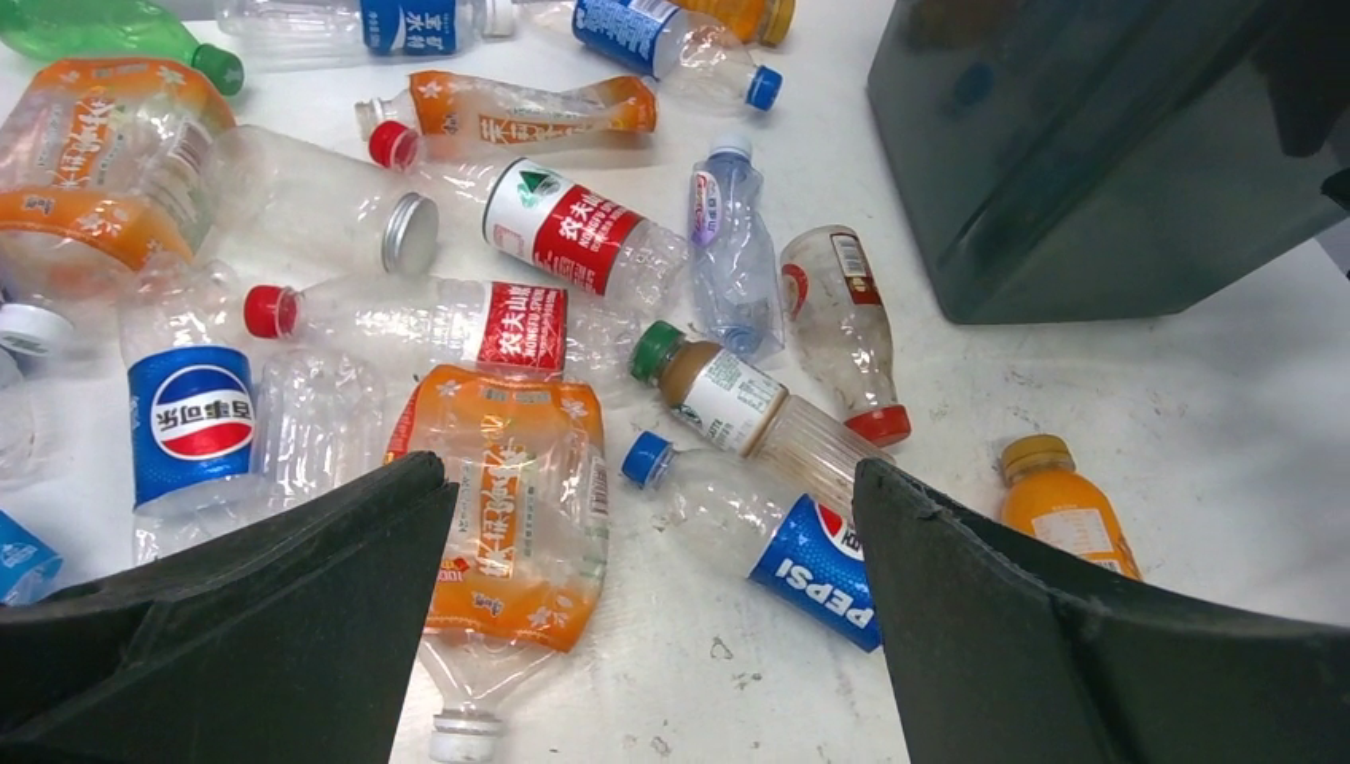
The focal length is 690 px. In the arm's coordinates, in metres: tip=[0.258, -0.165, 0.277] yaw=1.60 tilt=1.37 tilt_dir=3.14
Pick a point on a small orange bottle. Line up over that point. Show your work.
Small orange bottle: at (1056, 508)
Spot straight below the gripper: (588, 640)
Offset right in the image ≈ 0.262 m
Offset up in the image ≈ 0.071 m
Image right, in the arm's axes = (cos(yaw), sin(yaw)) = (cos(1.60), sin(1.60)) = (-0.029, 1.000)
Image up, in the arm's axes = (-sin(yaw), cos(yaw)) = (-1.000, -0.029)
Move = offset right × image right + offset up × image up = 0.262 × (-0.029, 1.000) + 0.071 × (-1.000, -0.029) = (-0.079, 0.260) m
Goal = tip + move = (0.258, -0.165) + (-0.079, 0.260) = (0.179, 0.095) m
Length of the move = √((-0.079)² + 0.260²) = 0.272 m
Lined up to begin with (within 0.02 m)? 0.272 ≥ 0.02, so no
